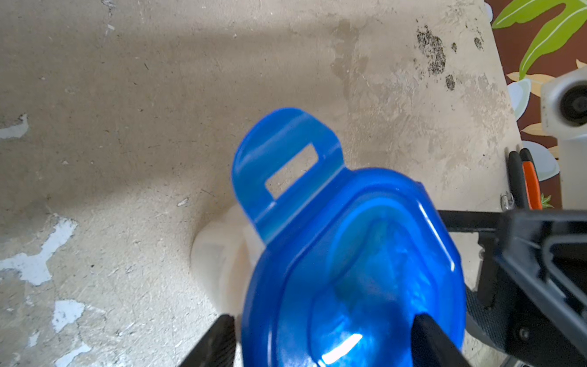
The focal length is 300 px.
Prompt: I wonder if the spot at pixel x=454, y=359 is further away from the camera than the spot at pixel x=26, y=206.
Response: no

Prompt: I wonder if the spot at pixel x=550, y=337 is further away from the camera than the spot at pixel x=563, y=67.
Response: no

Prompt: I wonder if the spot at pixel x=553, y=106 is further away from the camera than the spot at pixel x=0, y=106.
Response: no

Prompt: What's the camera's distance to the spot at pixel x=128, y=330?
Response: roughly 19.5 centimetres

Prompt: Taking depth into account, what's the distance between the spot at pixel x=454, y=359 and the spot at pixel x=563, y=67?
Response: roughly 52.8 centimetres

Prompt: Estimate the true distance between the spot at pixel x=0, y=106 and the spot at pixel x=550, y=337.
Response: roughly 29.2 centimetres

